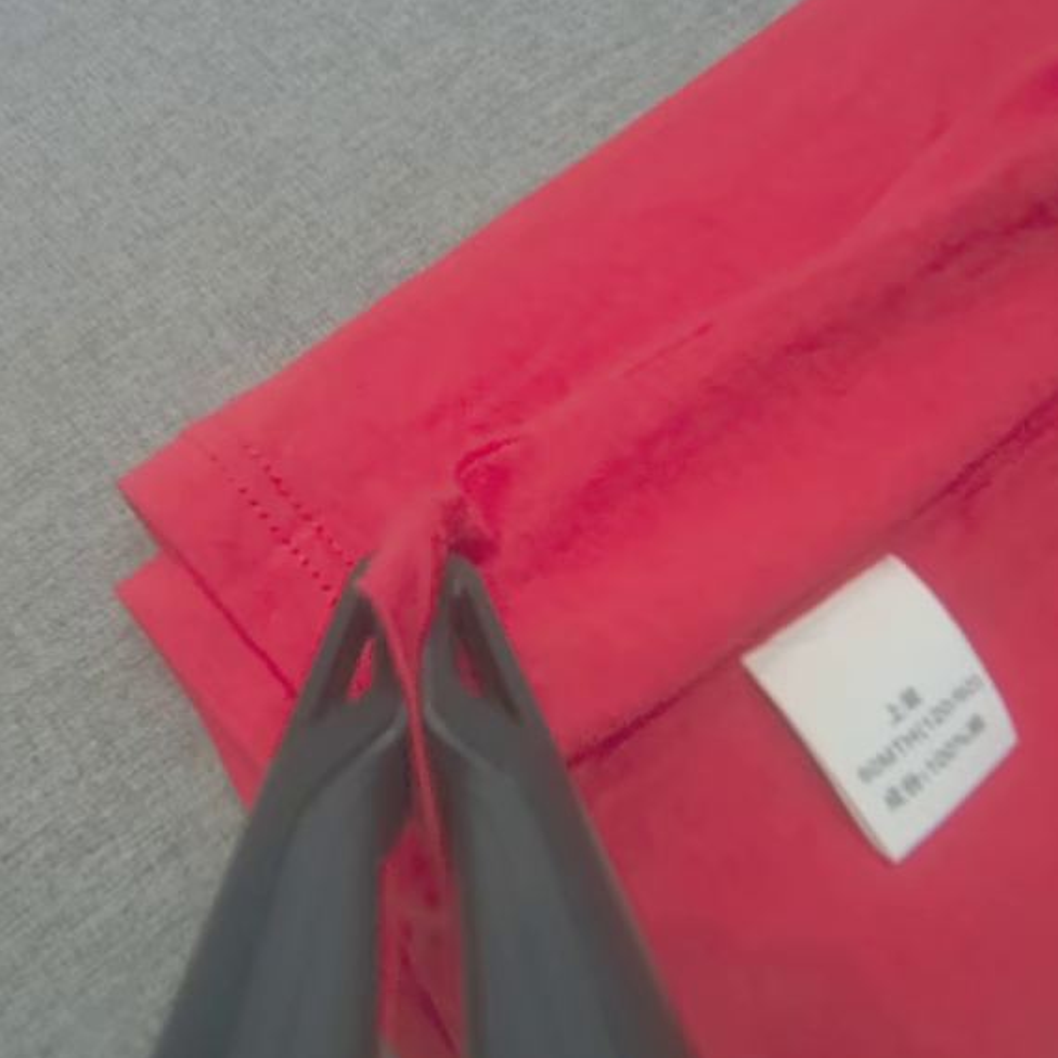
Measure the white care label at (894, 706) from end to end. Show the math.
Actual size ≈ 3.0 cm
Edges: (821, 602), (962, 802)
Apparent size = sqrt((962 - 821)^2 + (802 - 602)^2) = 245 px
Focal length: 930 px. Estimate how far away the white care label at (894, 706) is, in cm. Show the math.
Distance = focal length * actual size / apparent size = 930 * 3.0 / 245 = 11.4 cm
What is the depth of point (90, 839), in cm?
12.8
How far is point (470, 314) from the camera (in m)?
0.148
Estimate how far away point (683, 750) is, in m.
0.121
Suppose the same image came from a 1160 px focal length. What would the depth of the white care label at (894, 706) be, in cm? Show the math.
Distance = focal length * actual size / apparent size = 1160 * 3.0 / 245 = 14.2 cm
